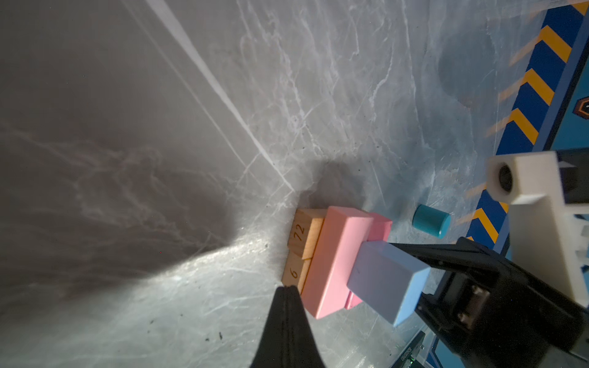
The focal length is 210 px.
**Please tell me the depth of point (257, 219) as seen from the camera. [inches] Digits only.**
4.4

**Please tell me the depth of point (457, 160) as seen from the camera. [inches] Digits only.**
12.2

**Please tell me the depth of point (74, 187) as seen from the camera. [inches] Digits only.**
2.6

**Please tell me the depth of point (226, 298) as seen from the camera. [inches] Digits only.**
4.4

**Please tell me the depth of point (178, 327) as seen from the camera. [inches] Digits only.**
3.9

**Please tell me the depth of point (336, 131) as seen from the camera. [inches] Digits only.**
5.1

